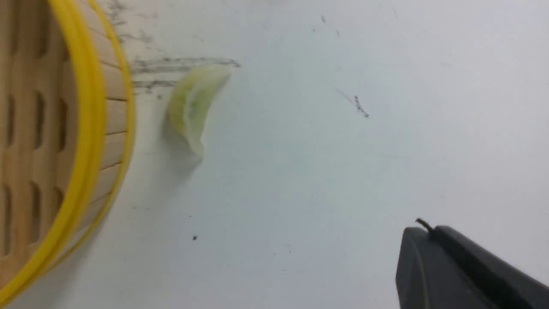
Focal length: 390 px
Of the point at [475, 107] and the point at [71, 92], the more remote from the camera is the point at [475, 107].
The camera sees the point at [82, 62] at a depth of 17.6 centimeters.
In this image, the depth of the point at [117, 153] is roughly 21.7 centimeters.
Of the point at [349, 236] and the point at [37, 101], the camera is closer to the point at [37, 101].
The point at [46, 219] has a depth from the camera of 20.8 centimeters.
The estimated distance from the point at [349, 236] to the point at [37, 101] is 20.2 centimeters.
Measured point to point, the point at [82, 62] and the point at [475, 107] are 24.0 centimeters apart.
